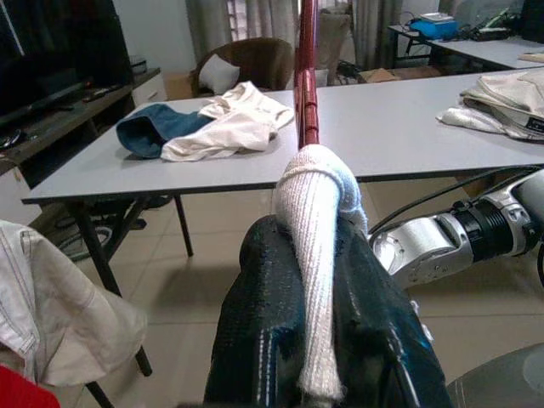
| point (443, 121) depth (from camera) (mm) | 848 |
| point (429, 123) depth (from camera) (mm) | 848 |
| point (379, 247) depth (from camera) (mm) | 327 |
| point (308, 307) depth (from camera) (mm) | 63 |
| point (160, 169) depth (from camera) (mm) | 775 |
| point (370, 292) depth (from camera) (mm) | 62 |
